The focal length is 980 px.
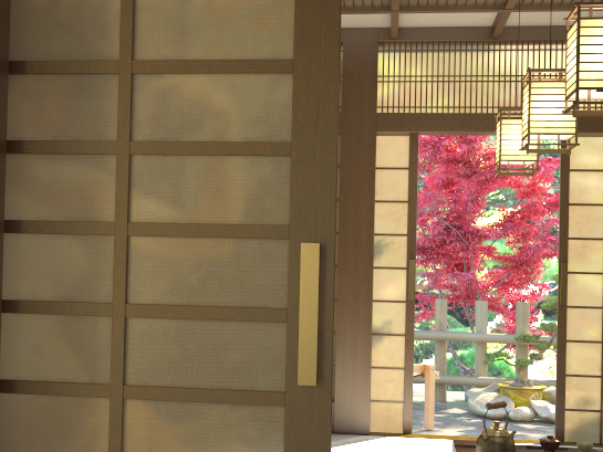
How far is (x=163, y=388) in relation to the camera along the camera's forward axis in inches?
83.9

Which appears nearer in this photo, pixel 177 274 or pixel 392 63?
pixel 177 274

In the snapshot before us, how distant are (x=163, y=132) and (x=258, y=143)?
215 millimetres

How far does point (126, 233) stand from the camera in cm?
215

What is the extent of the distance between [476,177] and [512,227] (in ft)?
3.46

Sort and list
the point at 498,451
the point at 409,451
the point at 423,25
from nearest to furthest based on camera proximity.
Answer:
the point at 498,451
the point at 409,451
the point at 423,25

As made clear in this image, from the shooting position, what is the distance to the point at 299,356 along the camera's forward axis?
6.75 feet

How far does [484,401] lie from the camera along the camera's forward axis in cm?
898

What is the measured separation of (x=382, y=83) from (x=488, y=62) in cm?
78

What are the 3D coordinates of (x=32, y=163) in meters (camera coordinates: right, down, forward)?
(-0.61, -0.14, 2.18)

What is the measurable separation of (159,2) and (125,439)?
0.97m

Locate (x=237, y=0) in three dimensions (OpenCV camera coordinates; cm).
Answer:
(-14, -49, 216)

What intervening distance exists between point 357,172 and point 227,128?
5147 mm

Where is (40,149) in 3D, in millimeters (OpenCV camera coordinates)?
(-587, -172, 2178)

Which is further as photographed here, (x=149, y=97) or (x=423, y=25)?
(x=423, y=25)

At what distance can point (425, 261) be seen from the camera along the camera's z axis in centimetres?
1047

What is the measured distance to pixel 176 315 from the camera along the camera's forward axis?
214 centimetres

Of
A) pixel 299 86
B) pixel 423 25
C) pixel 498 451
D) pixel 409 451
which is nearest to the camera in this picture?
pixel 299 86

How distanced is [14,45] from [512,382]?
25.2 ft

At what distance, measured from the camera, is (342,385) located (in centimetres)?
720

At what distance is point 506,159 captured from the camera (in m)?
5.74

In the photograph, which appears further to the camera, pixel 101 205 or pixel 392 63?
pixel 392 63

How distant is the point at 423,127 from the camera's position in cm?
724
